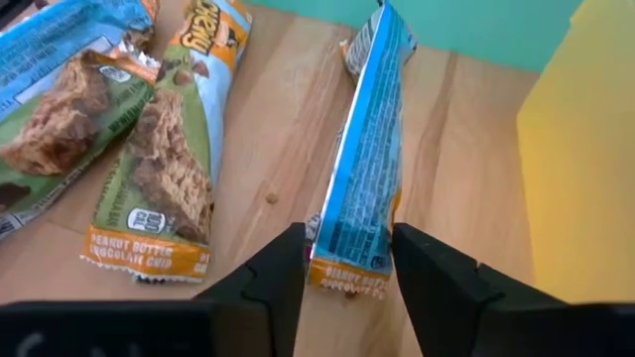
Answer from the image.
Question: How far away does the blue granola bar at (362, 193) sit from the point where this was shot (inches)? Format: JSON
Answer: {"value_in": 4.3}

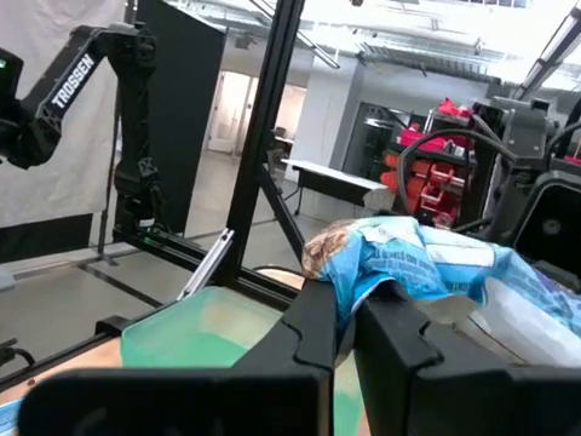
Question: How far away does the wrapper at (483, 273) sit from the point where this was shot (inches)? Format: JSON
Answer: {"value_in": 4.2}

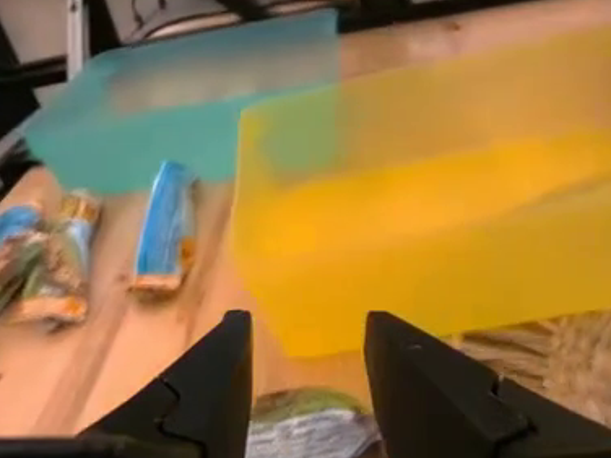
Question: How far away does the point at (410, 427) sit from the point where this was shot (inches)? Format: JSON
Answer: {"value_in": 3.3}

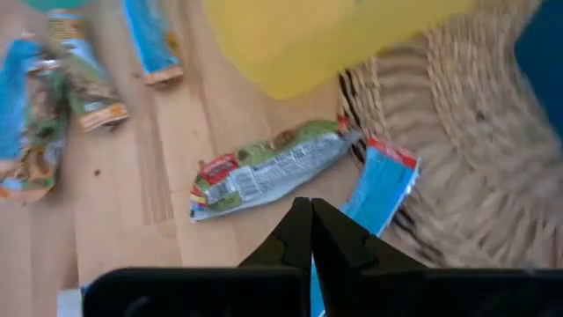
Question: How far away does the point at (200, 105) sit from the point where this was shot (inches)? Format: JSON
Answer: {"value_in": 9.5}

